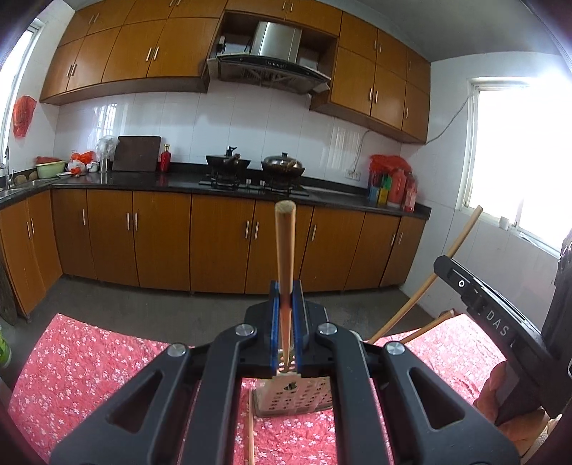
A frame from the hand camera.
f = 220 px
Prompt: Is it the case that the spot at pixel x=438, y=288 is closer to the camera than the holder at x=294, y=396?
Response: no

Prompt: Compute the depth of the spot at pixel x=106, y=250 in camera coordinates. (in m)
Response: 1.092 metres

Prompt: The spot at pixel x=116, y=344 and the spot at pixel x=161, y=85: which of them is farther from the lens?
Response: the spot at pixel x=161, y=85

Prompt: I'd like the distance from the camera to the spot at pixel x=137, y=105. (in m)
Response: 1.278 metres

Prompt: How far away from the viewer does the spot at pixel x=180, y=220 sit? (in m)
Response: 1.183 metres

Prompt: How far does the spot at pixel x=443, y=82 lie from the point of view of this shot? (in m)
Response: 1.327 metres

